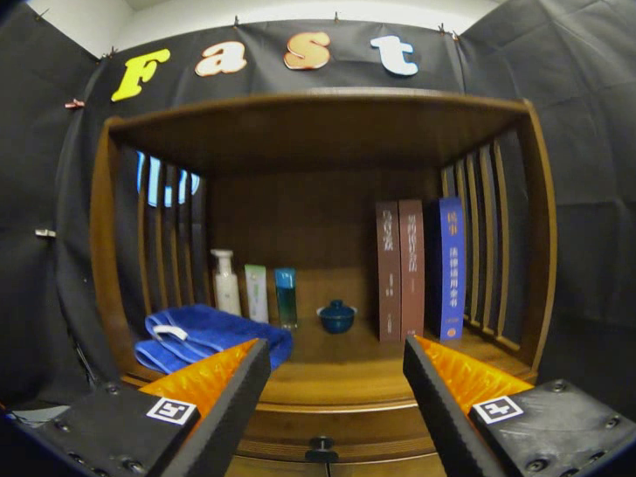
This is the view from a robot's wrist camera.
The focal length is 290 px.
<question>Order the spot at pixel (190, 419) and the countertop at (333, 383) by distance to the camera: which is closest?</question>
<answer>the spot at pixel (190, 419)</answer>
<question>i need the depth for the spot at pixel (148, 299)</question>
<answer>37.4cm</answer>
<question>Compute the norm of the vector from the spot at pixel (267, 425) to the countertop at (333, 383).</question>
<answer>10.6cm</answer>
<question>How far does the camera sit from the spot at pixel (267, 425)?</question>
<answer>26.2cm</answer>
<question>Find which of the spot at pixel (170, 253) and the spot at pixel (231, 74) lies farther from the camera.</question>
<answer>the spot at pixel (231, 74)</answer>
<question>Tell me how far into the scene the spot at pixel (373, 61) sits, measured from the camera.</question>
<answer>99.5cm</answer>
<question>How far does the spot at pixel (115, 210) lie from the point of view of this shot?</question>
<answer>30.6cm</answer>
